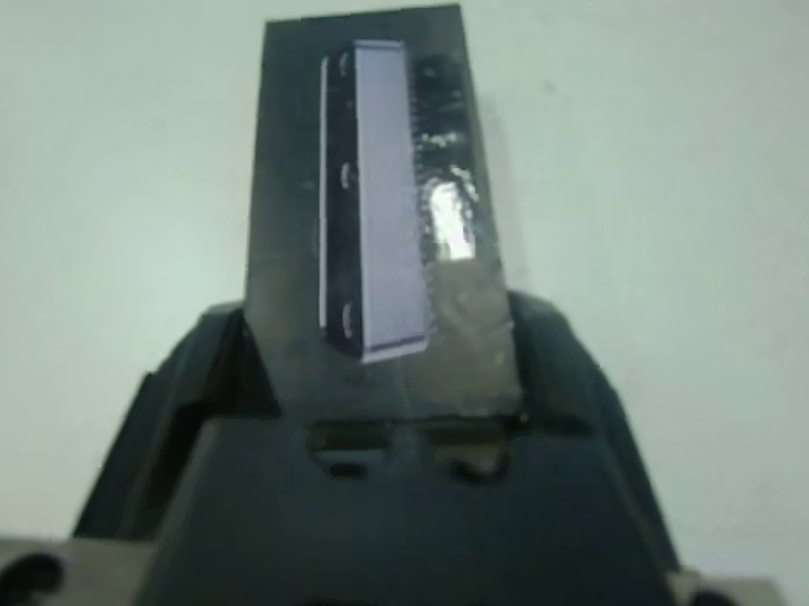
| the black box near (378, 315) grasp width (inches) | 2.1 |
